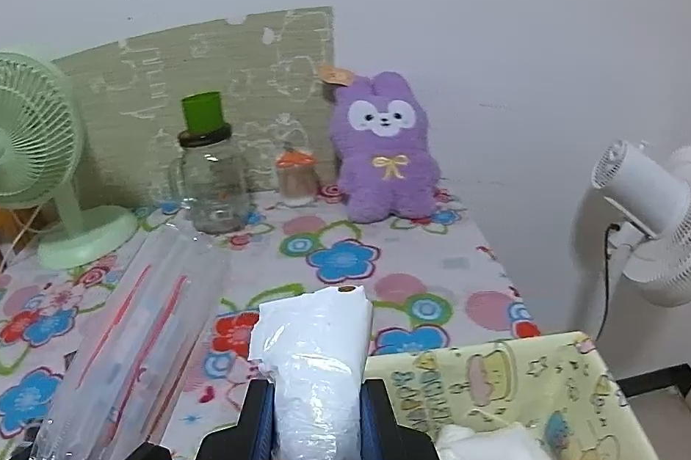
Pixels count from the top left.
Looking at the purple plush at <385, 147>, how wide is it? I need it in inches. Somewhere near 4.9 in.
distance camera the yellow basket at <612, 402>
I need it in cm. Looks like 19.6 cm.
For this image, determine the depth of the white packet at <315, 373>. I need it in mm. The white packet at <315, 373> sits about 113 mm away.
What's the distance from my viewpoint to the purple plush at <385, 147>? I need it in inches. 21.9 in, roughly.
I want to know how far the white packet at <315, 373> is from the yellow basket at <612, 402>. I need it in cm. About 18.4 cm, straight-line.
